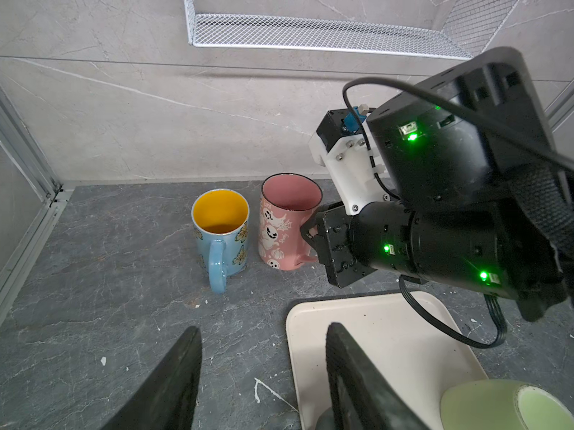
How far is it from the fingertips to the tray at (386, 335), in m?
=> Looks like 0.357 m.
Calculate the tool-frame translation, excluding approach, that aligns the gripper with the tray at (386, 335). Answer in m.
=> Shift 0.188 m to the right and 0.245 m down.
